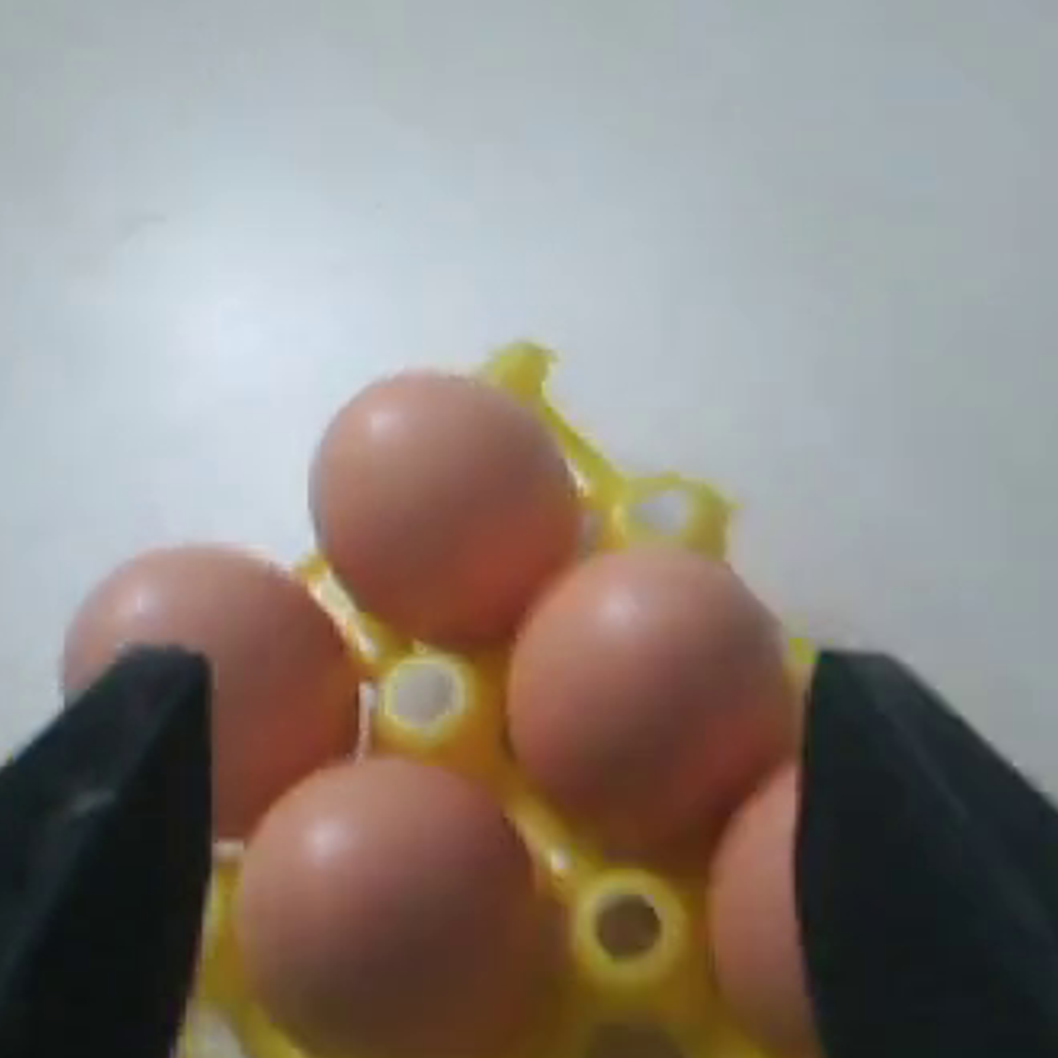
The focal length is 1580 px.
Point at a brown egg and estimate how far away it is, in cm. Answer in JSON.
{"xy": [444, 488], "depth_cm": 24.0}
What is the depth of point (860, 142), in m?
0.333
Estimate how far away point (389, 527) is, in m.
0.243
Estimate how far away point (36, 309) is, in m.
0.365
